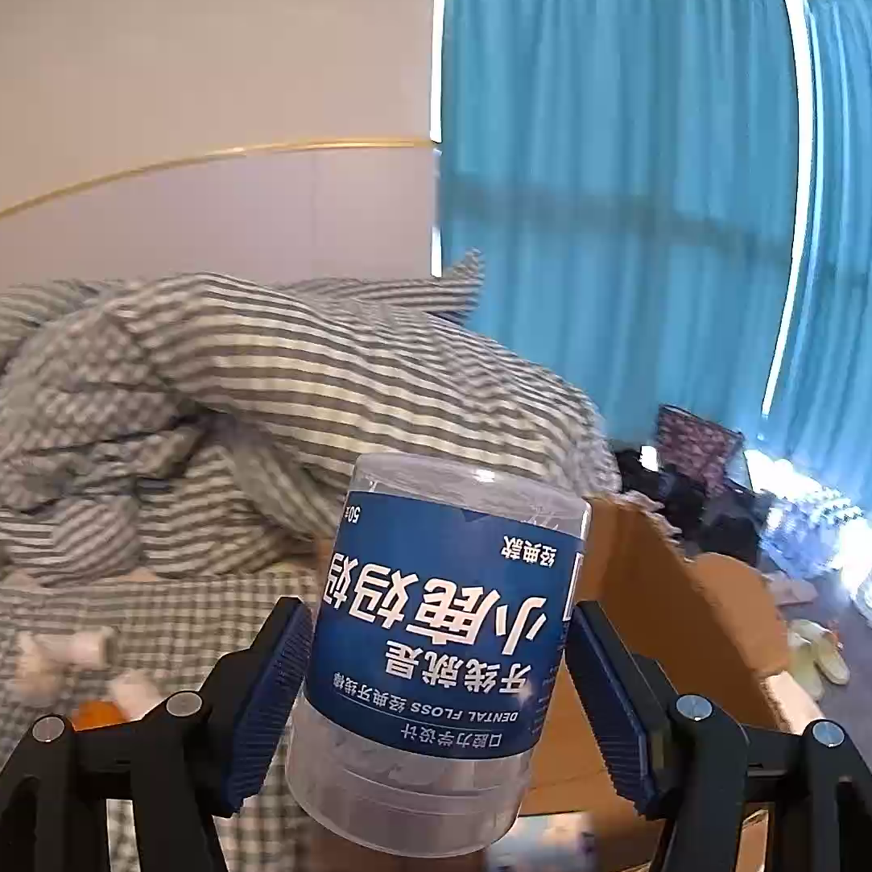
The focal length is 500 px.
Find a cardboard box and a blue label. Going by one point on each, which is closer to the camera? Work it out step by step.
Cardboard box: pixel (705, 618), depth ≈ 28.8 cm
Blue label: pixel (446, 607), depth ≈ 9.0 cm
Comparison: 9.0 < 28.8
Answer: blue label
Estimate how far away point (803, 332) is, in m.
1.679
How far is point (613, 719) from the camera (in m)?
0.078
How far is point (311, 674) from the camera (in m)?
0.100
